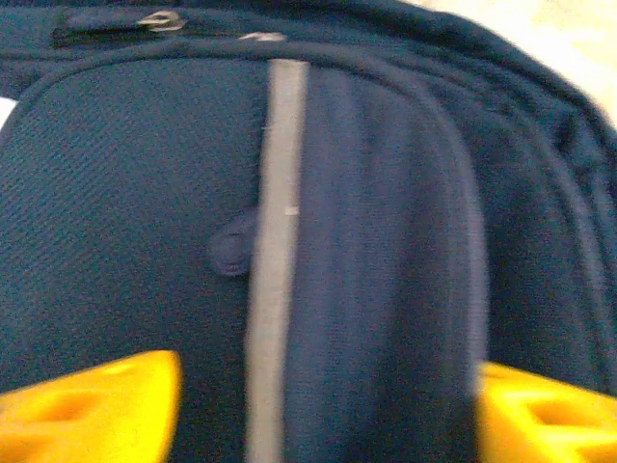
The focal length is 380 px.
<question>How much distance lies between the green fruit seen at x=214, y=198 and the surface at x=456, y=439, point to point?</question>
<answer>I can't spot any green fruit.</answer>
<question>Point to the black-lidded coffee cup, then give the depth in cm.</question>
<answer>I don't see the black-lidded coffee cup anywhere in the frame.</answer>
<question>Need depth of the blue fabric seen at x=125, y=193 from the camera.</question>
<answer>About 10.8 centimetres from the camera.</answer>
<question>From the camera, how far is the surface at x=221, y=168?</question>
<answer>I'd estimate 10.6 centimetres.</answer>
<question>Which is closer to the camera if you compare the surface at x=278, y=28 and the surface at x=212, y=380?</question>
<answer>The surface at x=212, y=380 is nearer the lens.</answer>
